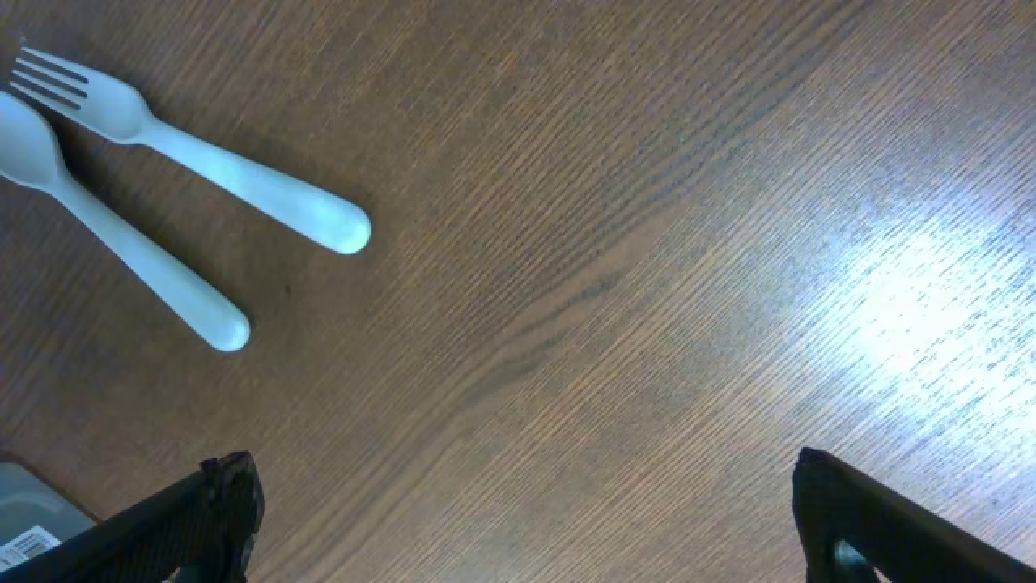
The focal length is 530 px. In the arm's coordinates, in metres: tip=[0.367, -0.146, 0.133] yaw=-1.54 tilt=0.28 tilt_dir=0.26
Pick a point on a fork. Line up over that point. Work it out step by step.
Fork: at (109, 110)
Going straight down, the gripper lands at: (536, 319)
Gap right in the picture ~ -0.184 m
Gap up in the picture ~ 0.090 m
Picture right, in the arm's axes = (cos(yaw), sin(yaw)) = (cos(-1.54), sin(-1.54)) = (0.031, -1.000)
Picture up, in the arm's axes = (-sin(yaw), cos(yaw)) = (1.000, 0.031)
Move = gap right * picture right + gap up * picture up = -0.184 * (0.031, -1.000) + 0.090 * (1.000, 0.031) = (0.084, 0.187) m
New position = tip + move = (0.367, -0.146) + (0.084, 0.187) = (0.451, 0.041) m
Distance to move = sqrt(0.084**2 + 0.187**2) = 0.205 m
Lined up to begin with (within 0.02 m)? 0.205 >= 0.02, so no
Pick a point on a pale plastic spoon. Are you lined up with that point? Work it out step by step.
Pale plastic spoon: at (34, 169)
Going straight down, the gripper lands at: (536, 319)
Gap right in the picture ~ -0.221 m
Gap up in the picture ~ 0.065 m
Picture right, in the arm's axes = (cos(yaw), sin(yaw)) = (cos(-1.54), sin(-1.54)) = (0.031, -1.000)
Picture up, in the arm's axes = (-sin(yaw), cos(yaw)) = (1.000, 0.031)
Move = gap right * picture right + gap up * picture up = -0.221 * (0.031, -1.000) + 0.065 * (1.000, 0.031) = (0.058, 0.223) m
New position = tip + move = (0.367, -0.146) + (0.058, 0.223) = (0.425, 0.077) m
Distance to move = sqrt(0.058**2 + 0.223**2) = 0.230 m
Lined up (within 0.02 m)? 0.230 >= 0.02, so no
